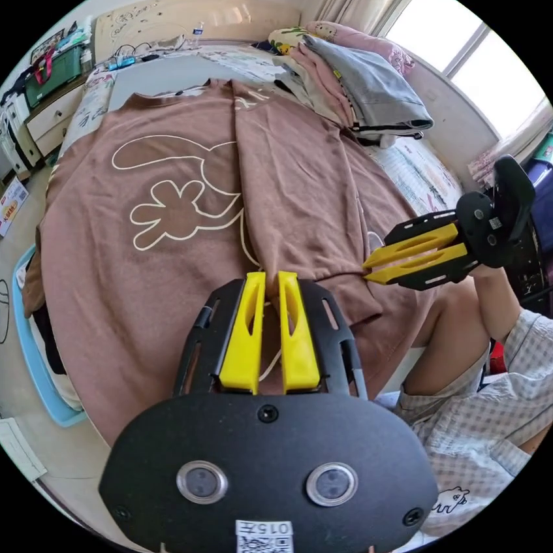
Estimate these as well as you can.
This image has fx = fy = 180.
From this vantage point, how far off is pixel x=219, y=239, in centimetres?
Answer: 18.7 cm.
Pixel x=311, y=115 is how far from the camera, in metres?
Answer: 0.328 m.
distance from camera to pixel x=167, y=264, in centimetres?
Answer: 16.4 cm.
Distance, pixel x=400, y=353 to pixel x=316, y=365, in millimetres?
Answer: 220 mm.
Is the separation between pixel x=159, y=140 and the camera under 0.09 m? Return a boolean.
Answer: False
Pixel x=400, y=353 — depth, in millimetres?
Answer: 207 mm.
